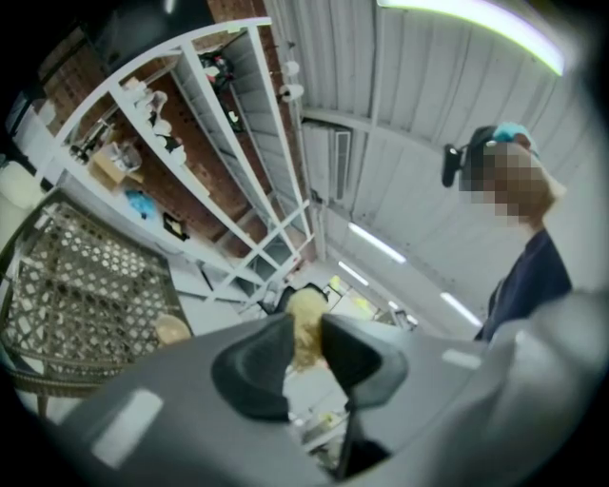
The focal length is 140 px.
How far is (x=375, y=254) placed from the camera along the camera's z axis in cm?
310.0

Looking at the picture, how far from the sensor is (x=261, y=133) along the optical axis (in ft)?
3.894

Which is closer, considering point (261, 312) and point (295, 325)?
point (295, 325)

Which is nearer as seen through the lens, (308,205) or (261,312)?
(261,312)

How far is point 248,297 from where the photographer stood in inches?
91.23

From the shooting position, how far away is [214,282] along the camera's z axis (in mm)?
1697

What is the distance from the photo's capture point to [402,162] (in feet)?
4.380

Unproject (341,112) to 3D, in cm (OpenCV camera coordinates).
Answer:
(42.1, -151.7, 130.5)

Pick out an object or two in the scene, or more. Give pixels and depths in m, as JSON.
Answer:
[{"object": "yellow sponge", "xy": [306, 309], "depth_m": 0.107}]

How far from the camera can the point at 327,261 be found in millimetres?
5443

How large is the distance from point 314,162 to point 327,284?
423.0cm

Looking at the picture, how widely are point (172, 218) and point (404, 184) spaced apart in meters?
2.517

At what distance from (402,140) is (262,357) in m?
1.670

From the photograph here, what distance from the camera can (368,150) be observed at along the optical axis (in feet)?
4.390

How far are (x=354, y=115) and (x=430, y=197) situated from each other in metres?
1.298

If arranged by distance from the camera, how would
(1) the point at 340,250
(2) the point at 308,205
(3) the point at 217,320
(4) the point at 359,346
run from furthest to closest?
(1) the point at 340,250 → (2) the point at 308,205 → (3) the point at 217,320 → (4) the point at 359,346

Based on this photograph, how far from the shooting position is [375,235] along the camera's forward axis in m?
2.219

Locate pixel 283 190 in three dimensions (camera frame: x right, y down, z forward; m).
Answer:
(-0.304, -0.716, 1.904)
